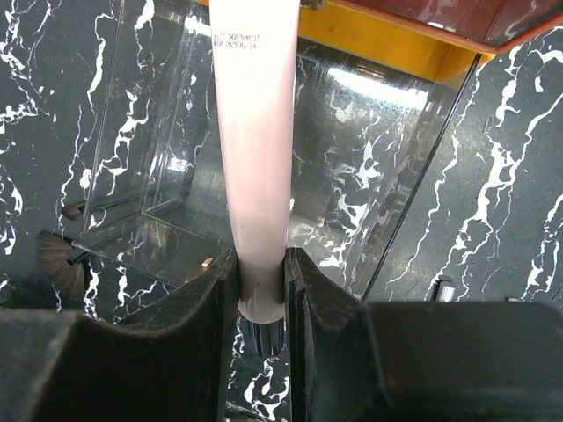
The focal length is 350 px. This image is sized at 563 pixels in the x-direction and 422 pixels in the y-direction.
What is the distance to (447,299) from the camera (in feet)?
0.960

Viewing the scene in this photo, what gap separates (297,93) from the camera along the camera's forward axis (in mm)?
285

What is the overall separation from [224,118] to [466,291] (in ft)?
0.910

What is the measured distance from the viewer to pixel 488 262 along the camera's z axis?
288mm

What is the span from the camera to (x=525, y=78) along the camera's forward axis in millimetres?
255

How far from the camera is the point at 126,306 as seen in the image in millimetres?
362

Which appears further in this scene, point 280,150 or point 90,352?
point 280,150

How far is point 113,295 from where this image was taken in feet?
1.186

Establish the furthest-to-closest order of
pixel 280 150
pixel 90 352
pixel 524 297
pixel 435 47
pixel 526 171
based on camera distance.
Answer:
1. pixel 524 297
2. pixel 526 171
3. pixel 435 47
4. pixel 280 150
5. pixel 90 352

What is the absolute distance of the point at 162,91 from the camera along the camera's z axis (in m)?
0.305

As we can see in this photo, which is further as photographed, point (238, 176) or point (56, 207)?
point (56, 207)

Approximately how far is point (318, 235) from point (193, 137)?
14.2cm

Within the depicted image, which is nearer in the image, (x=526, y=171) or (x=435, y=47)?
(x=435, y=47)

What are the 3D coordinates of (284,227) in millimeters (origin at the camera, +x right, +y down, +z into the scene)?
(1, 5, 126)

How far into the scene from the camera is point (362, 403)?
4.2cm

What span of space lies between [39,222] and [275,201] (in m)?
0.349

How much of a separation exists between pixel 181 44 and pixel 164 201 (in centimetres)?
13.9

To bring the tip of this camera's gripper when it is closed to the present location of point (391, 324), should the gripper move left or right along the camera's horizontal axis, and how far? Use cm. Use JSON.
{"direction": "right", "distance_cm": 1.8}

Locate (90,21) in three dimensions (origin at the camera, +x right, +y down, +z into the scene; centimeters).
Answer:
(-17.0, -17.0, 30.2)

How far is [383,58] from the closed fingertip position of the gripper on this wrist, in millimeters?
134

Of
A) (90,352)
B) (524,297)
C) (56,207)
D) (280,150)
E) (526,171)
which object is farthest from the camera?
(56,207)

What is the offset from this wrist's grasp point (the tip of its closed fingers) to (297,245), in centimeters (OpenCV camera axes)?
(2.2, 1.2, 16.5)

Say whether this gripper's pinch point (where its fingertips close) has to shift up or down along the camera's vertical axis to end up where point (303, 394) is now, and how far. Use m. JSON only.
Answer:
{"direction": "down", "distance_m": 0.027}

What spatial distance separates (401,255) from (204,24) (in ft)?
0.843

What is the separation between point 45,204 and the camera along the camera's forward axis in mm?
352

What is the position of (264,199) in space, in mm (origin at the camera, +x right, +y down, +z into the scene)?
(-6, -5, 115)

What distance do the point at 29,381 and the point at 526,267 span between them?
1.116 feet
